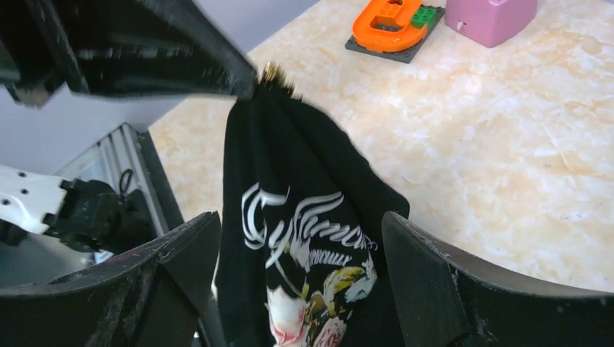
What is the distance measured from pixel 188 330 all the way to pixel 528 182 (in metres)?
0.403

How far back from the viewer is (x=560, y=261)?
32.3cm

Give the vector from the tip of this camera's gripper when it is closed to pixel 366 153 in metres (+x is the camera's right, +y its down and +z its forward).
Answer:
(0.090, -0.053, 0.312)

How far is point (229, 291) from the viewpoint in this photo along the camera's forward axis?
1.359 feet

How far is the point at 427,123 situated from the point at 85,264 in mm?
606

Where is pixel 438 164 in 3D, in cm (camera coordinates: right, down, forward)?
(17.5, -1.5, 41.7)

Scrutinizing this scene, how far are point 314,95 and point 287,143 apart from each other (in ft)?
1.244

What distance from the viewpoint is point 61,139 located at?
0.651 metres

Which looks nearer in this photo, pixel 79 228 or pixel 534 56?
pixel 79 228

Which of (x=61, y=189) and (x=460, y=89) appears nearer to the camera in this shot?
(x=61, y=189)

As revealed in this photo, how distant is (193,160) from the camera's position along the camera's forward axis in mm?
572

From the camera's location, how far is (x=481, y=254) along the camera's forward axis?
35.0 cm

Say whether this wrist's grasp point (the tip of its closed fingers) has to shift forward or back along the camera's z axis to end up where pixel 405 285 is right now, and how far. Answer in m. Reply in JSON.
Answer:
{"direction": "back", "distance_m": 0.035}

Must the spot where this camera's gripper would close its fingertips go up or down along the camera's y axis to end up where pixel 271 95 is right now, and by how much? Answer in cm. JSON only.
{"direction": "up", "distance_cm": 6.5}

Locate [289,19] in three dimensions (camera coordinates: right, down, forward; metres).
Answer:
(-0.041, -0.369, 0.738)

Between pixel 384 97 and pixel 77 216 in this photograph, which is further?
pixel 384 97

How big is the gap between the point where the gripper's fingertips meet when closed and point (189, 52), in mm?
97

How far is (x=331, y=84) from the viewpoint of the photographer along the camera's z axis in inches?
21.61

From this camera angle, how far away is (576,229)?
1.088 feet

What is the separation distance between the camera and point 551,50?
44.3 cm

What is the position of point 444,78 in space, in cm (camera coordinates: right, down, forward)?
(21.1, -15.0, 47.9)

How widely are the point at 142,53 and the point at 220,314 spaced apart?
361 mm

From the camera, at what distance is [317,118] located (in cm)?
19.6

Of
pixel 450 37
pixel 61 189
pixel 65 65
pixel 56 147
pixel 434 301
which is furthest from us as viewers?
pixel 56 147

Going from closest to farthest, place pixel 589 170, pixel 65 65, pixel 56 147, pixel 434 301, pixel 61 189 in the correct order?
1. pixel 434 301
2. pixel 65 65
3. pixel 589 170
4. pixel 61 189
5. pixel 56 147

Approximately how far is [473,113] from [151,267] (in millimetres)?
459

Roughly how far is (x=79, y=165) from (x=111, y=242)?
328mm
